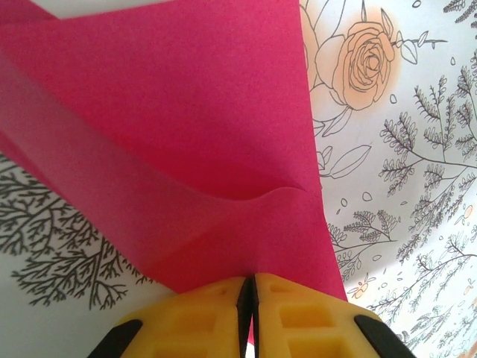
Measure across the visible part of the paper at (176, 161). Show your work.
Real span ≈ 6.7 cm
Opposite edges: (43, 181), (313, 141)
Apparent span = √((313 - 43)² + (181 - 141)²) = 273 px
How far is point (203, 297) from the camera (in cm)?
7.3
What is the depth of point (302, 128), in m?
0.082
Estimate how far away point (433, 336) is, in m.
0.213
